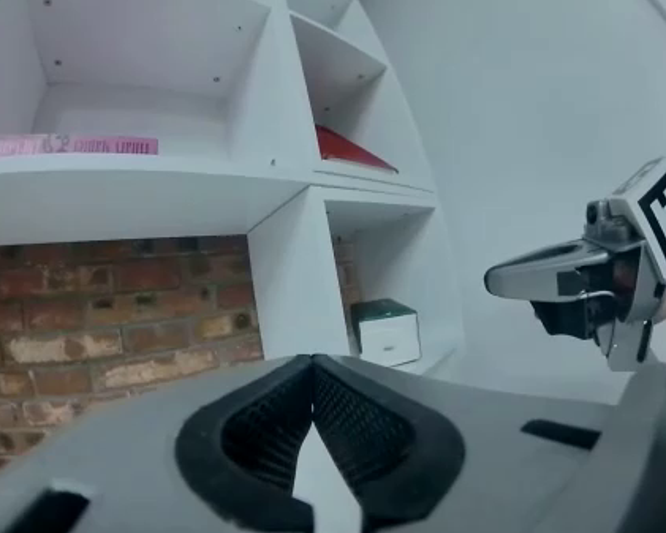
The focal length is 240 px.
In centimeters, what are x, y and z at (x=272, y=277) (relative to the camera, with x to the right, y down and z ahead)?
(-9.0, 1.8, 35.1)

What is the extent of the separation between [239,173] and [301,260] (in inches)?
4.93

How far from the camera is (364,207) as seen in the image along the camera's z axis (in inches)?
12.98

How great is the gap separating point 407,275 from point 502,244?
407mm

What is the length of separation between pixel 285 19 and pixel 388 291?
1.819ft

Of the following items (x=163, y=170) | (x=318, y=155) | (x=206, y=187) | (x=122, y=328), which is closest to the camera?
(x=163, y=170)

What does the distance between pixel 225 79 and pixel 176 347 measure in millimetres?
553

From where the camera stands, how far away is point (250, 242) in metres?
0.410

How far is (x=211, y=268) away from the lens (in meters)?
0.454

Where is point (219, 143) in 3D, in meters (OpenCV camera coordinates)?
(-0.233, -0.253, 0.418)

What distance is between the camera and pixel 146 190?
175 mm

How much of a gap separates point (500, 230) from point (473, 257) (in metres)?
0.120

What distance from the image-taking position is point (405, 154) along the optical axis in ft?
1.456

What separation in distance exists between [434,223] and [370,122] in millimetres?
280

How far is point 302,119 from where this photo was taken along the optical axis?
245 mm

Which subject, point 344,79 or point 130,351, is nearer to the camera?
point 130,351

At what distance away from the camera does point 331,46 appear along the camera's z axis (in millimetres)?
348

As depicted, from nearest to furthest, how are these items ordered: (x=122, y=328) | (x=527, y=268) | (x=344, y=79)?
(x=527, y=268)
(x=122, y=328)
(x=344, y=79)

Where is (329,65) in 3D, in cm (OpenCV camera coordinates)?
(0.2, -41.7, 39.7)

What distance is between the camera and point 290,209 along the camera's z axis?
0.287m

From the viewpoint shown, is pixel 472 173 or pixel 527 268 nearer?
pixel 527 268

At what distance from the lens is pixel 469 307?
2.487 feet

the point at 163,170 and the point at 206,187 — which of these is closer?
the point at 163,170
